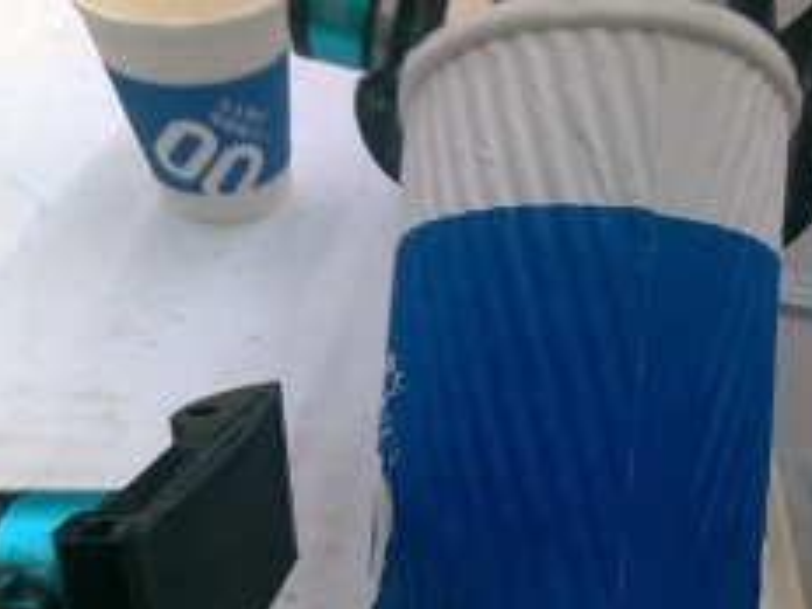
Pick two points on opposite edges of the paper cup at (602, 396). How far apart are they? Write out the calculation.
Physical size ≈ 4.8 cm
Endpoints: (388, 383), (769, 407)
Size in pixels = √((769 - 388)² + (407 - 383)²) = 382 px
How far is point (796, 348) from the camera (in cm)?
121.4
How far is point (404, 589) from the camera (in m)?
0.094
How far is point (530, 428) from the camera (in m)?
0.086
